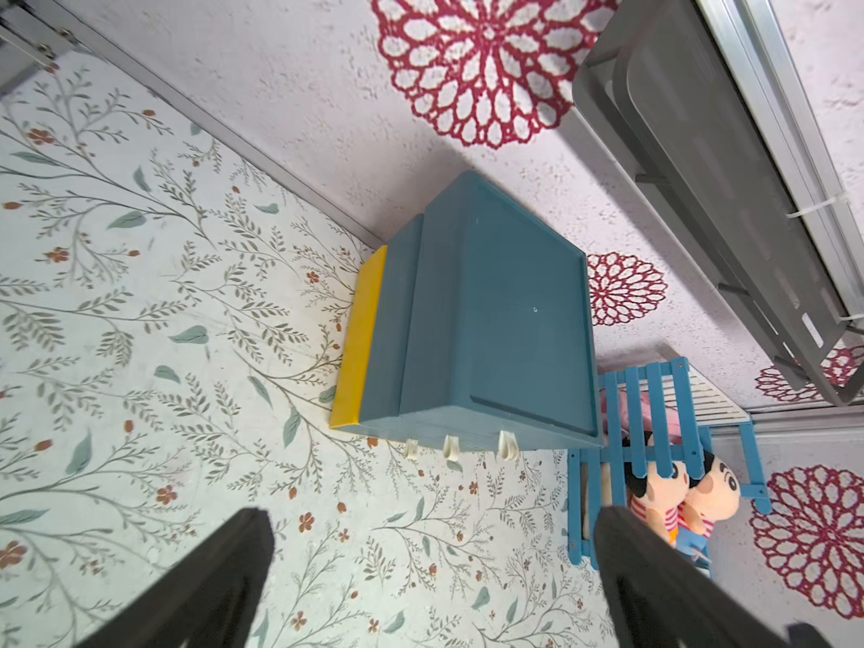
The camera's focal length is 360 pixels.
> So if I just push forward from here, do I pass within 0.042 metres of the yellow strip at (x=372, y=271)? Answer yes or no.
No.
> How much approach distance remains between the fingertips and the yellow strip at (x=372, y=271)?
To be level with the yellow strip at (x=372, y=271), the gripper must still advance 0.356 metres.
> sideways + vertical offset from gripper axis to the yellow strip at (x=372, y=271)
Aligning the claw with the yellow strip at (x=372, y=271) in the gripper's own frame takes 0.085 metres to the left and 0.060 metres down.
